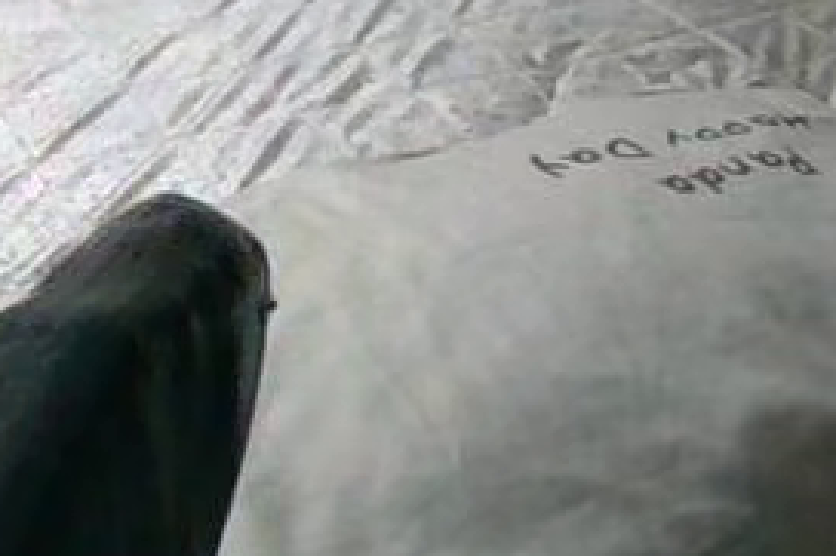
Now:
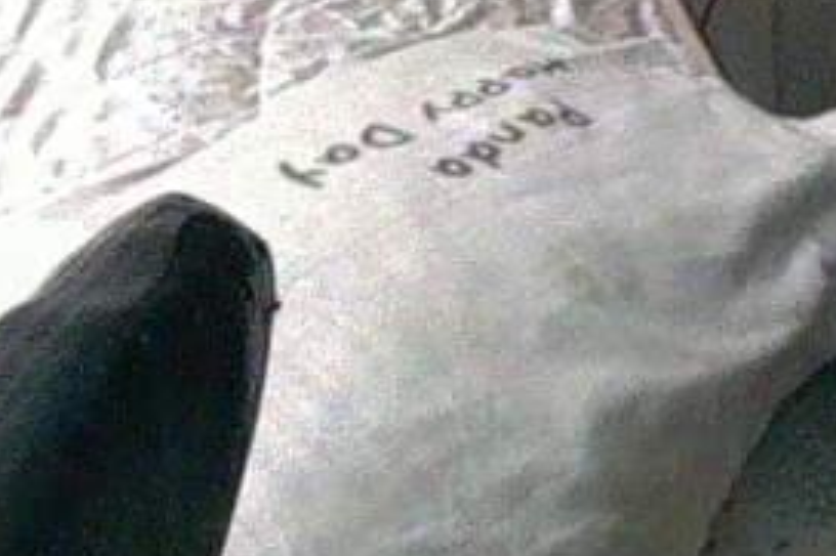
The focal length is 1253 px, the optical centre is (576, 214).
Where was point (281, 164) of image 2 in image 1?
[531, 155]
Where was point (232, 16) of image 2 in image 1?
[538, 53]
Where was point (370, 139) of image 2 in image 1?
[613, 149]
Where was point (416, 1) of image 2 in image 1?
[705, 66]
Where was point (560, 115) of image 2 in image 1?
[789, 160]
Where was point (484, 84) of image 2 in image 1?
[728, 124]
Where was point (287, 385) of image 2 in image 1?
[486, 321]
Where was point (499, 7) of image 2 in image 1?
[781, 83]
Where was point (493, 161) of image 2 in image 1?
[716, 186]
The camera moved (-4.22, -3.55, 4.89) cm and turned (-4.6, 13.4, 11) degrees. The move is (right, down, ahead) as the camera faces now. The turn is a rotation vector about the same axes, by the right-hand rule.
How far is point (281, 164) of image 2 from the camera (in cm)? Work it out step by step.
Same point in image 1: (531, 155)
Lens distortion: small
With the camera's turn undone = (531, 155) rotated by (4.6, -13.4, -11) degrees = (209, 89)
Shift in y = 89 − 164 = -75 px
Pixels from centre = 89 − 214 = -125 px
Depth = (focal length × move down − pixels from centre × move ahead) / shift = (1253 × (-3.55) − (-125) × 4.89) / (-75) = (-4448.15 − (-611.25)) / (-75) = -3836.9 / (-75) = 51.2 cm
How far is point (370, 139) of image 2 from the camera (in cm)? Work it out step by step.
Same point in image 1: (613, 149)
Lens distortion: small
With the camera's turn undone = (613, 149) rotated by (4.6, -13.4, -11) degrees = (294, 68)
Shift in x = 294 − 370 = -76 px
Pixels from centre = 294 − 576 = -282 px
Depth = (focal length × move right − pixels from centre × move ahead) / shift = (1253 × (-4.22) − (-282) × 4.89) / (-76) = (-5287.66 − (-1378.98)) / (-76) = -3908.68 / (-76) = 51.4 cm
